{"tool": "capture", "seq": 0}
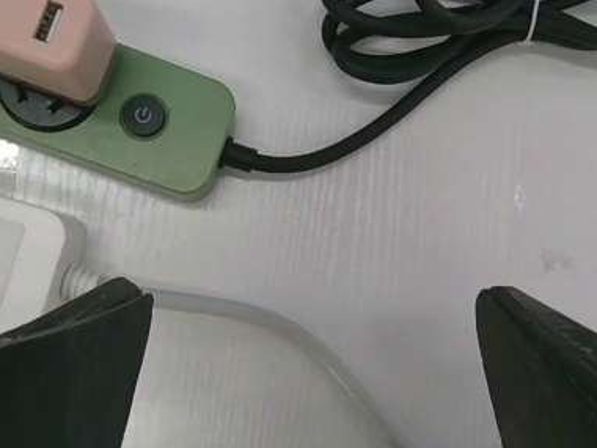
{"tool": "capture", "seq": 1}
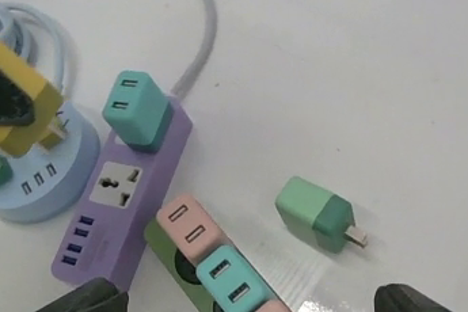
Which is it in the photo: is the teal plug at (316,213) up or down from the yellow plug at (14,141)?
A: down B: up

A: down

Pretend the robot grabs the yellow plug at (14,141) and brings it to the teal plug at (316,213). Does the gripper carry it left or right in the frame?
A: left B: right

B: right

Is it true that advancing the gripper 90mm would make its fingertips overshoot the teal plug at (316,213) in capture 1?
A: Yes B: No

B: No

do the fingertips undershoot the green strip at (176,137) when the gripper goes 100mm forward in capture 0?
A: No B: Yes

A: No

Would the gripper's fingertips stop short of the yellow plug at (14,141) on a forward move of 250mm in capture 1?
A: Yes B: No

B: No

